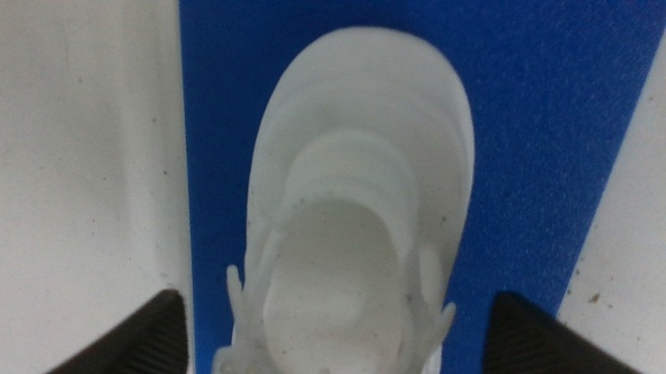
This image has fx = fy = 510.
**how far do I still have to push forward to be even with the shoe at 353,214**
Around 14 millimeters forward.

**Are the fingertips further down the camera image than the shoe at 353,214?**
Yes.

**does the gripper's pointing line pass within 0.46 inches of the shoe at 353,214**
No.

